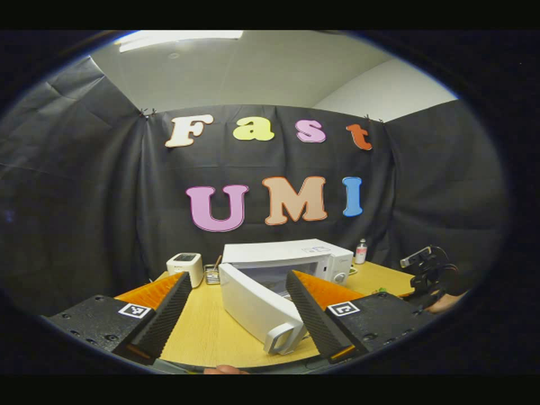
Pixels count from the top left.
How far is pixel column 357, row 310 to pixel column 178, row 212? Answer in centimeters. Leave out the unit.
94
farther from camera: pixel column 161, row 159 or pixel column 360, row 127?
pixel column 360, row 127
Estimate the real-world distance between pixel column 360, row 127 and pixel column 224, row 197. Answer in centimeters. Leave out the unit.
106
